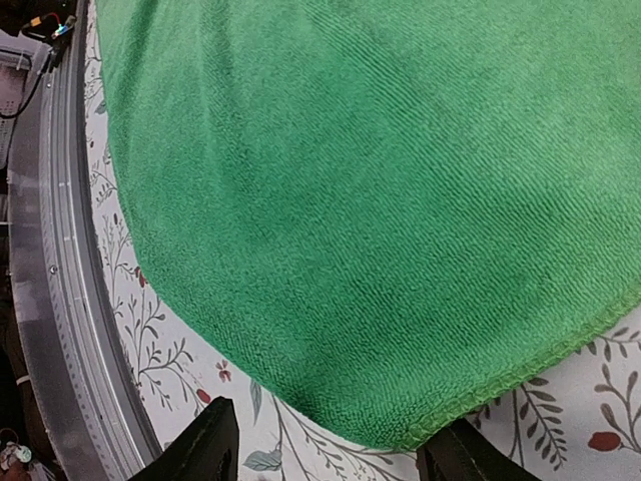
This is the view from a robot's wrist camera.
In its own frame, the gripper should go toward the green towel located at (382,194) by two centimetres right and six centimetres up.
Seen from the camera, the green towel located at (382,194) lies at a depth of ten centimetres.
